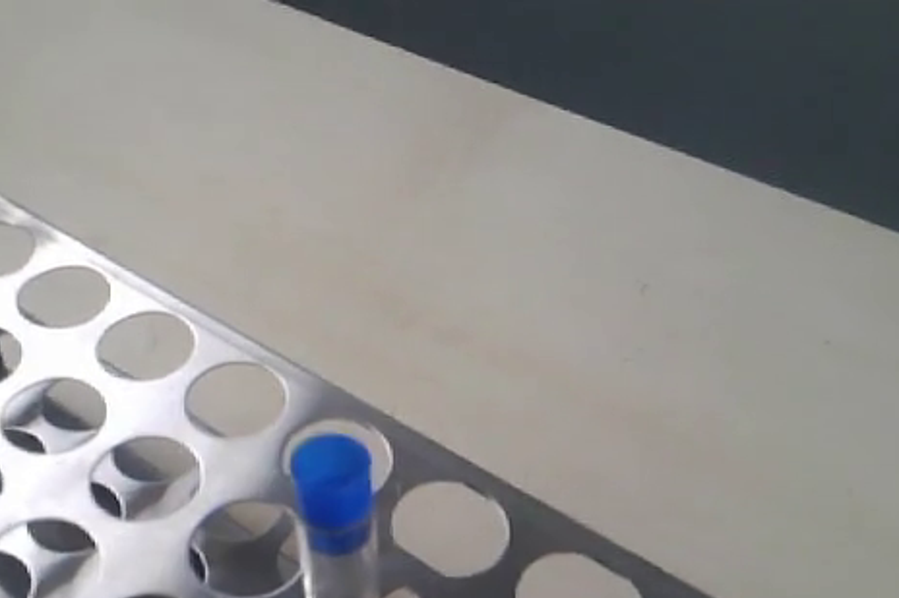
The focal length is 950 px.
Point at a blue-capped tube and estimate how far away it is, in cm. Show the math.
Location: (332, 465)
Edges: (305, 562), (377, 557)
Size in pixels = sqrt((377 - 305)^2 + (562 - 557)^2) = 72 px
Real size: about 1.1 cm
Distance = focal length * real size / size in pixels = 950 * 1.1 / 72 = 14.5 cm
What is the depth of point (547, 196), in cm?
39.8
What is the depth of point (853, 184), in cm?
40.7
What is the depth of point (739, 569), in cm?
27.4
